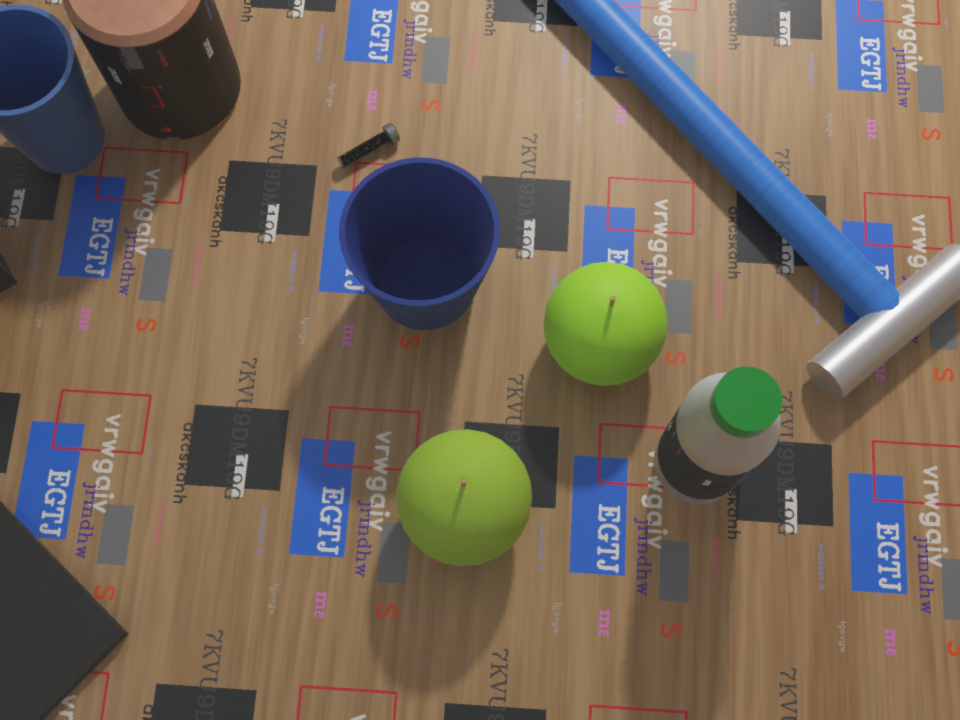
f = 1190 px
In this photo, of the cup near <29, 76> and the spot at <494, 490>, the one closer to the camera is the spot at <494, 490>.
In this photo, of the bottle near <719, 435> and the bolt near <370, 145>, the one closer to the camera is the bottle.
In this photo, of the spot at <682, 416> and the spot at <696, 97>, the one closer to the camera is the spot at <682, 416>.
Measured in 3D, the distance from the spot at <682, 416> to the spot at <38, 627> is 34.8 centimetres.
The real-world distance between the bolt near <370, 145> and the cup near <29, 76> is approximately 19.8 centimetres.
